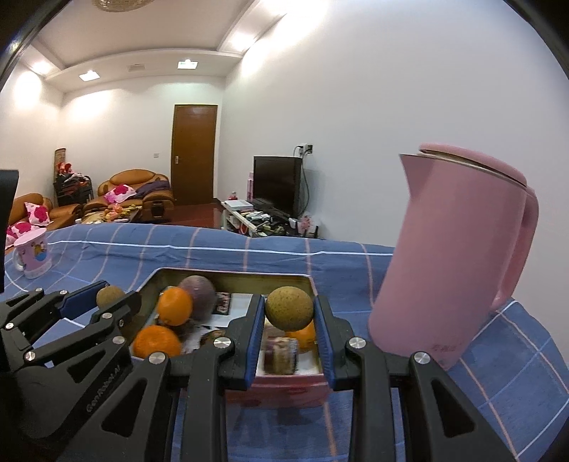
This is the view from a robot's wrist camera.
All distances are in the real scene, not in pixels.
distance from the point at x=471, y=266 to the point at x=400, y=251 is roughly 8.6cm
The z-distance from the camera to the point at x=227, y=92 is 340.2cm.
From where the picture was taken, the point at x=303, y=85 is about 150.3cm away.
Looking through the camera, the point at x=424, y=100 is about 71.6cm away.
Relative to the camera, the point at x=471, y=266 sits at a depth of 12.5cm.
